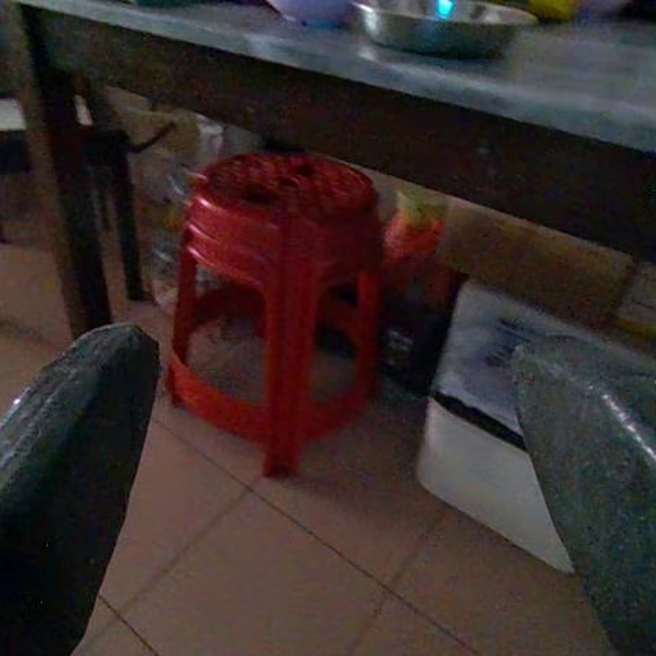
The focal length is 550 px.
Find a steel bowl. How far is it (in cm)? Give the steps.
Pixel: (451, 28)
Opposite edges: (364, 28), (522, 28)
Span in the image = 522 - 364 = 158 px
Actual span ≈ 12.8 cm
Depth = focal length × actual span / span in the image = 550 × 12.8 / 158 = 44.6 cm
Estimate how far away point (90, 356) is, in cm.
8.1
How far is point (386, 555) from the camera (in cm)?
87.3
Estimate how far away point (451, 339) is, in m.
0.92
